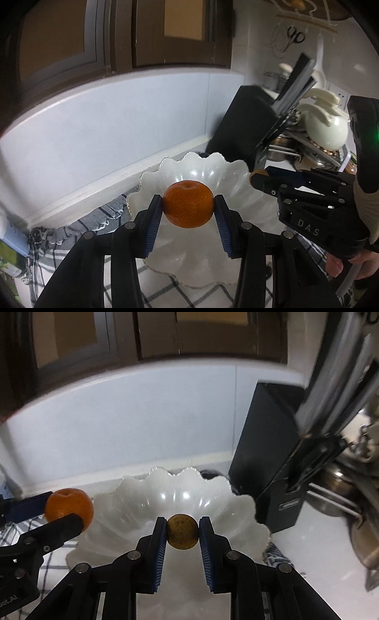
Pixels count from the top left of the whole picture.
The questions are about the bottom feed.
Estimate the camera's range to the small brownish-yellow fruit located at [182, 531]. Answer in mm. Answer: I'd estimate 112 mm.
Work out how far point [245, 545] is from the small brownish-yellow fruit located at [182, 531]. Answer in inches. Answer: Just about 6.1 in.
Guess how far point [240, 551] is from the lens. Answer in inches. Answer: Point [240, 551] sits about 8.8 in away.
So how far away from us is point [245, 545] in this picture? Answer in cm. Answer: 22.4 cm from the camera.
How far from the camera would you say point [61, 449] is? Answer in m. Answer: It's about 0.300 m away.
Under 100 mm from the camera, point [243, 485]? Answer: No.
